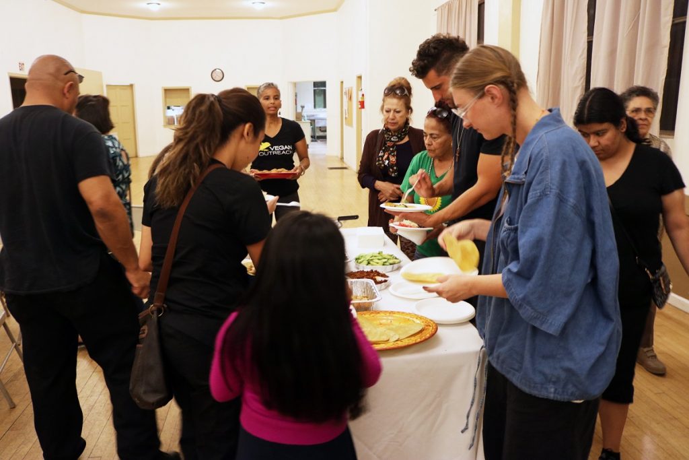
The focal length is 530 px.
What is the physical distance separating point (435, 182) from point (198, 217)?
1672 millimetres

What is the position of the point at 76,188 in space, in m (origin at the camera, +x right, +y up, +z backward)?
(-0.98, 0.15, -1.96)

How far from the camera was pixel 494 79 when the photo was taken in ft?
4.26

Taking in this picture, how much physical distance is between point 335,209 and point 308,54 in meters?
8.70

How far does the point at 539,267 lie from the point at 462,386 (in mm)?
695

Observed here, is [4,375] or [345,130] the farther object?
[345,130]

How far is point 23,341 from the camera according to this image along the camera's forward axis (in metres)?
2.12

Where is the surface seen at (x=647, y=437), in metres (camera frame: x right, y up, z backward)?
(1.41, -0.96, -2.48)

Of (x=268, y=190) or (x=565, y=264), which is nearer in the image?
(x=565, y=264)

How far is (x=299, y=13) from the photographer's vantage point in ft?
50.2

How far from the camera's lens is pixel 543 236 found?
1188 millimetres

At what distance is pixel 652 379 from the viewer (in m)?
3.06

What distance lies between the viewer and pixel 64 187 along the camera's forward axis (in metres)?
1.93

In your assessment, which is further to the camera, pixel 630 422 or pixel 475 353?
pixel 630 422

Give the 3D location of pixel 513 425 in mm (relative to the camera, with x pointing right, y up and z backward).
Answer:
(447, -517, -1411)

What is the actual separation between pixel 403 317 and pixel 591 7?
178 inches

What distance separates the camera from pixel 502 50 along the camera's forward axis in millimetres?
1333

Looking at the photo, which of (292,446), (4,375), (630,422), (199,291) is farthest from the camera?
(4,375)

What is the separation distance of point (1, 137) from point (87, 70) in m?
13.9

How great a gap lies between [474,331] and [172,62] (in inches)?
629

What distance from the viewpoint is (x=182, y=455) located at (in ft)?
6.35

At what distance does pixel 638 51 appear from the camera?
4172 mm

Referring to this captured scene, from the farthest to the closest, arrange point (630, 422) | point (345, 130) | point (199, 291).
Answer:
point (345, 130), point (630, 422), point (199, 291)
